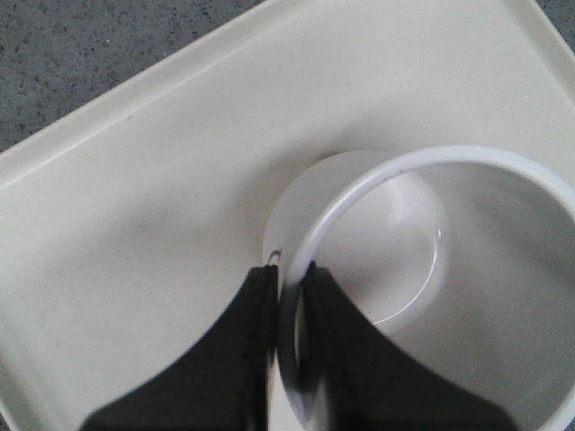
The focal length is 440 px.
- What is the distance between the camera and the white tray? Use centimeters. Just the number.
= 20.3
